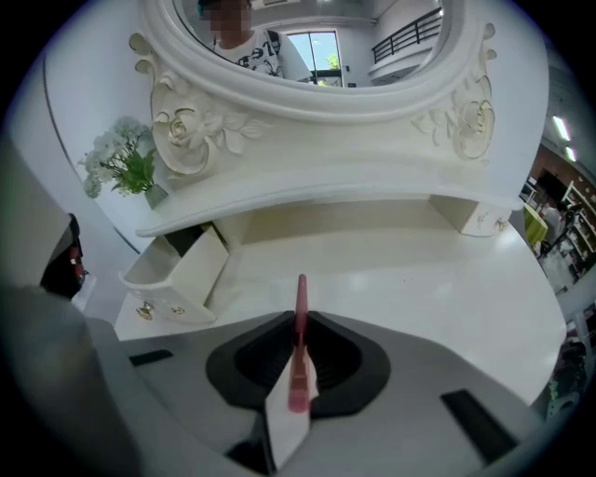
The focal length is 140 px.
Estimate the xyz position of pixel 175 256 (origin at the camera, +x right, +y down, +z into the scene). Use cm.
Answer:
(-23.8, 2.9, 21.7)

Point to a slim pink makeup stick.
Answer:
[301, 296]

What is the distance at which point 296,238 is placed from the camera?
21.2 cm

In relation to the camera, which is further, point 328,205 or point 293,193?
point 328,205

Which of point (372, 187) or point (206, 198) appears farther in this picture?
point (206, 198)

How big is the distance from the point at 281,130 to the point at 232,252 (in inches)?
7.87

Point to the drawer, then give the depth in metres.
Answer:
[191, 269], 0.132 metres

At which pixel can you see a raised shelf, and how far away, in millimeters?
(306, 196), 130 millimeters

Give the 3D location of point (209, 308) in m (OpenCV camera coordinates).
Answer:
(-0.116, 0.086, 0.152)

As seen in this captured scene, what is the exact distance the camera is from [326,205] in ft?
0.848

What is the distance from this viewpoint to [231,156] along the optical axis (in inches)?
7.80

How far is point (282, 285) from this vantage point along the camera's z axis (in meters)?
0.163

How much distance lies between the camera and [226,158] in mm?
201

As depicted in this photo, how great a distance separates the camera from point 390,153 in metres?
0.182

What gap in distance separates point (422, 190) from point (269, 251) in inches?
8.12

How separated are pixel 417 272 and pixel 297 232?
177 mm

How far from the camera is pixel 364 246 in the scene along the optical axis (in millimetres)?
183

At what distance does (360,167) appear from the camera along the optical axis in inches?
5.94

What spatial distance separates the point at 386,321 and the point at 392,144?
0.819 feet

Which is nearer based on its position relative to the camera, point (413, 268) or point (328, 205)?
point (413, 268)
